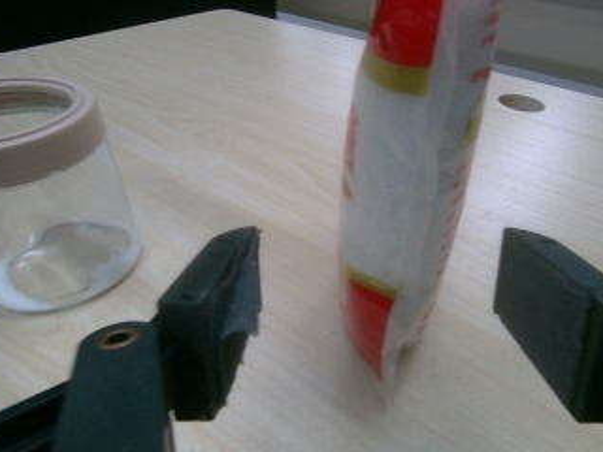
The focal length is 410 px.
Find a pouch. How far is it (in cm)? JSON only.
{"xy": [407, 170], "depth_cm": 11.8}
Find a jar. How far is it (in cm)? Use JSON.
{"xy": [31, 189], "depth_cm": 16.5}
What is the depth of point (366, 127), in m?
0.12
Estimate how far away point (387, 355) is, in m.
0.16
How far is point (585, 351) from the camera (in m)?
0.07
